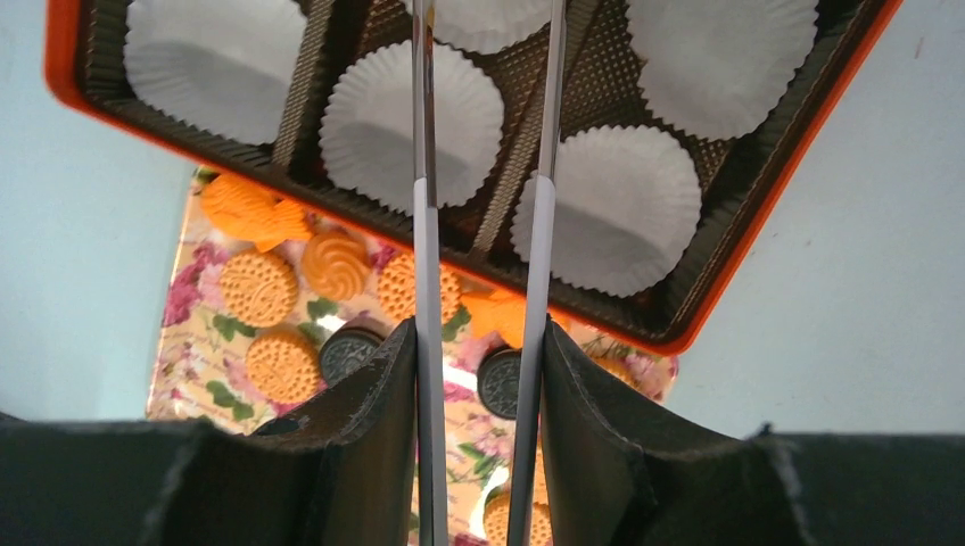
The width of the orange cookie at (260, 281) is 48 millimetres.
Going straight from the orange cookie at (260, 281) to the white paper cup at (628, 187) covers 214 millimetres.
